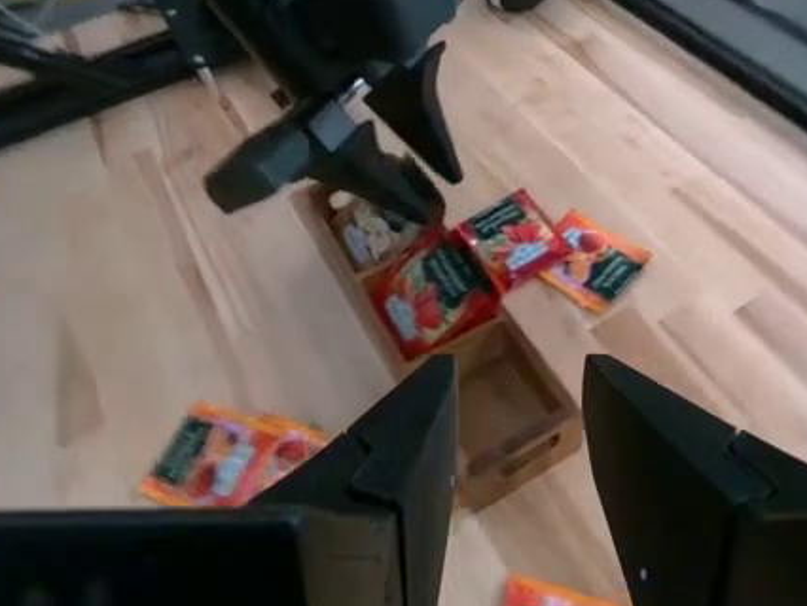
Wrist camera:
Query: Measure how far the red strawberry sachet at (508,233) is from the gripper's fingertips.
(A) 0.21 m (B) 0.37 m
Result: B
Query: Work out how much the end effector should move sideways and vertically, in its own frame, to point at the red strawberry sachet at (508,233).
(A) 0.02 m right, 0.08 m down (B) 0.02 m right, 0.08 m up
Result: A
